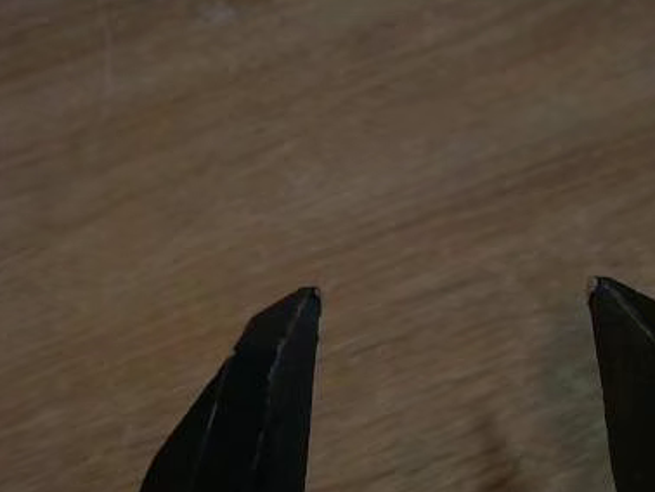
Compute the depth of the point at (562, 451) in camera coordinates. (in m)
~0.159 m.

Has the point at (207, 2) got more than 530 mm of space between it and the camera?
No.

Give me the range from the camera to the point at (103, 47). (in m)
~0.310 m.

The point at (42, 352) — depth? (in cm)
~20.5 cm.

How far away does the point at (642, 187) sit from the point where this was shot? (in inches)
~8.1 in.

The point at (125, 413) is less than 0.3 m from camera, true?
Yes.

